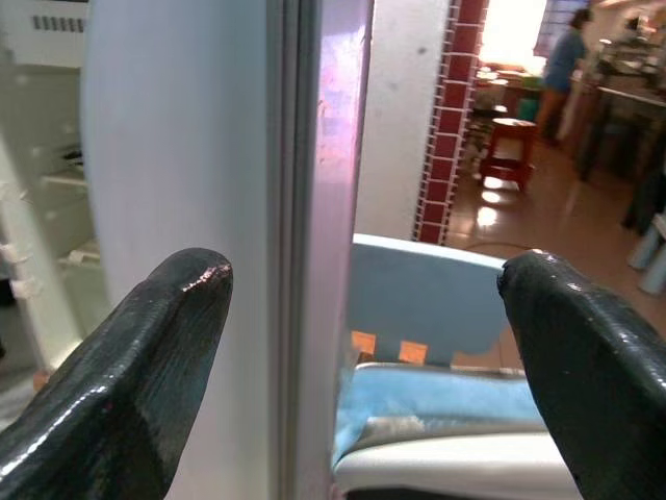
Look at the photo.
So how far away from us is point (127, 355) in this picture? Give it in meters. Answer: 0.061
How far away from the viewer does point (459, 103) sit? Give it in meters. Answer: 0.803
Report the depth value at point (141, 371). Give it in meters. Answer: 0.061
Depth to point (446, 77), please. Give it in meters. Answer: 0.790
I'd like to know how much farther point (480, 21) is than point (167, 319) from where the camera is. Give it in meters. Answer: 0.658
